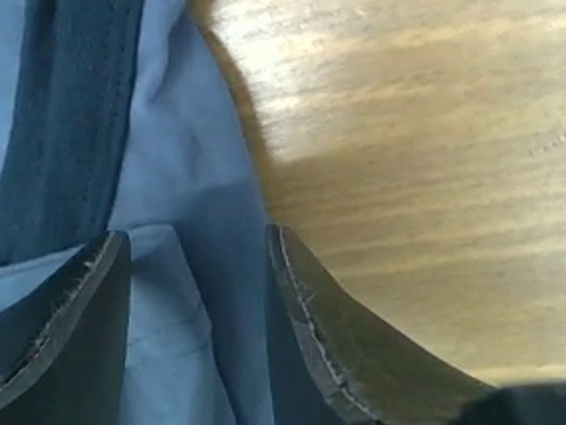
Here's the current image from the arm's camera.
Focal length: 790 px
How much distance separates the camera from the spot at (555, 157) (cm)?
15.3 centimeters.

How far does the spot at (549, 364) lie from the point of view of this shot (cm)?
Approximately 16.4 centimeters.

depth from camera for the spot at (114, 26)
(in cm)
The depth is 15.2 centimeters.

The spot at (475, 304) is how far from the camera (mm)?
It's roughly 164 millimeters from the lens.

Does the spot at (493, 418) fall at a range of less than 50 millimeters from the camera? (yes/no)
Yes

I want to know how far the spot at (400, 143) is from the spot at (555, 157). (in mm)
It comes to 29 millimeters.

